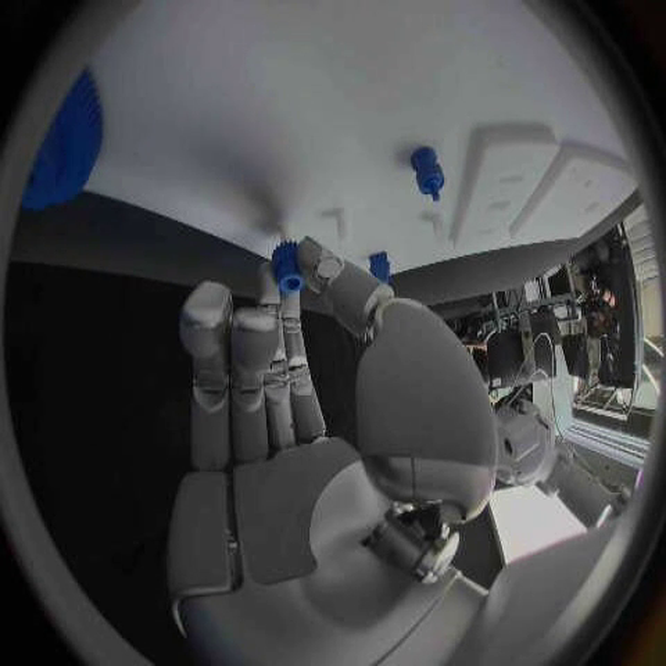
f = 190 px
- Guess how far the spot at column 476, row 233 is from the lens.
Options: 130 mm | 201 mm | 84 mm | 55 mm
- 130 mm
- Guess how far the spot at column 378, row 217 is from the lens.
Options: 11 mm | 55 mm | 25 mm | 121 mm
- 121 mm
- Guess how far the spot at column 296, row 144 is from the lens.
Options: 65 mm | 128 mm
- 65 mm
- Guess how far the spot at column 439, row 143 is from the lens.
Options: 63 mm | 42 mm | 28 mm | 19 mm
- 63 mm
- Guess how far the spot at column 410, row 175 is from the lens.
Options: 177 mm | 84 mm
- 84 mm
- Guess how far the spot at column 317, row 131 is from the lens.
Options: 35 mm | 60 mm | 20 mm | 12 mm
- 60 mm
